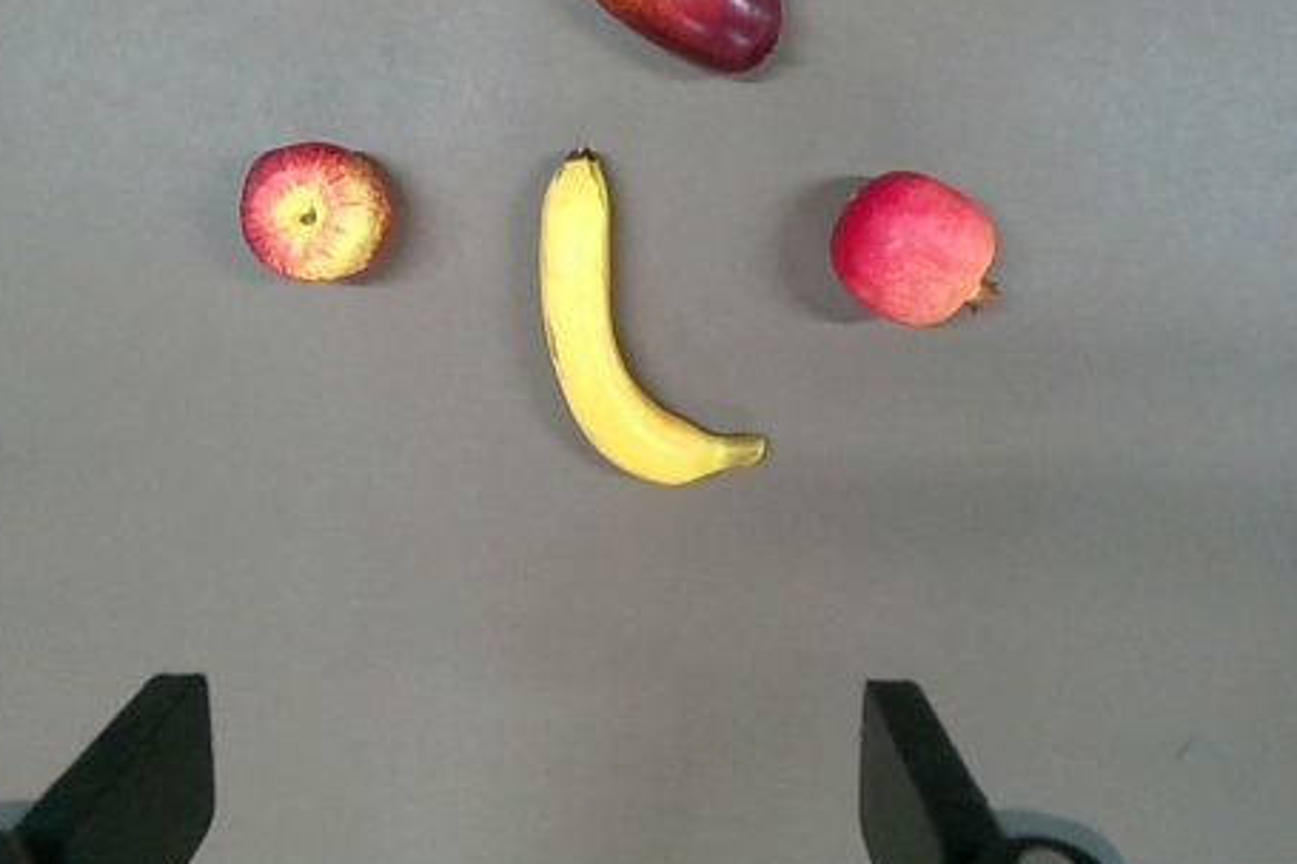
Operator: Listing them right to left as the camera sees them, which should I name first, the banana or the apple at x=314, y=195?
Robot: the banana
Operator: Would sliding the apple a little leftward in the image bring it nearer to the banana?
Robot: no
